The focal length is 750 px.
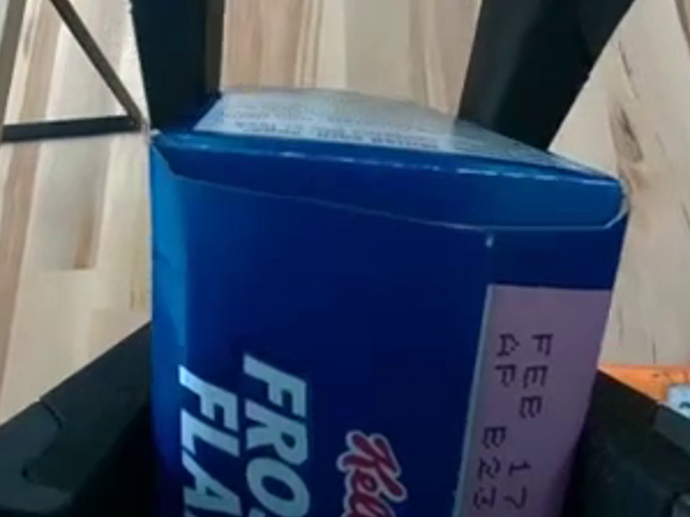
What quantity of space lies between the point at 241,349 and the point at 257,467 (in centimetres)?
1.1

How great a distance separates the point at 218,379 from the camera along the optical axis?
0.217 feet

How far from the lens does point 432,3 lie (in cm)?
42.6

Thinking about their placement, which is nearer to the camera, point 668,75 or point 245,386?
point 245,386

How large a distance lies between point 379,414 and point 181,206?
0.025 m

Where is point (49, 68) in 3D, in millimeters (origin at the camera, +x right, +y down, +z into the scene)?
(-182, -117, 438)

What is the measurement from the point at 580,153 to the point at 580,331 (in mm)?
337

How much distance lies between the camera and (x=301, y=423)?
0.221 feet

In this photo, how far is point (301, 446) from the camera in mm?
68

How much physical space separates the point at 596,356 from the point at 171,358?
1.50 inches

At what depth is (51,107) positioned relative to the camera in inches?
16.84

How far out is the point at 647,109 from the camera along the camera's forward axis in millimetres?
392

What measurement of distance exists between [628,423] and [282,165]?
1.62 inches

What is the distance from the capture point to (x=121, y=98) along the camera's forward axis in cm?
38.3

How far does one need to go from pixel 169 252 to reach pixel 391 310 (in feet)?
0.065

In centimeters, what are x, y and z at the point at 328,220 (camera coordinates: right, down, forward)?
(-0.2, -0.3, 6.3)

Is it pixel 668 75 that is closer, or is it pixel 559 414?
pixel 559 414

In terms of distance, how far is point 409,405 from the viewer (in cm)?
6.7

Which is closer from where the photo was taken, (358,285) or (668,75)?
(358,285)

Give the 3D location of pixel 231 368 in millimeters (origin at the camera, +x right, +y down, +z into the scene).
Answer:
(-10, 10, 66)

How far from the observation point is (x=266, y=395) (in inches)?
2.62
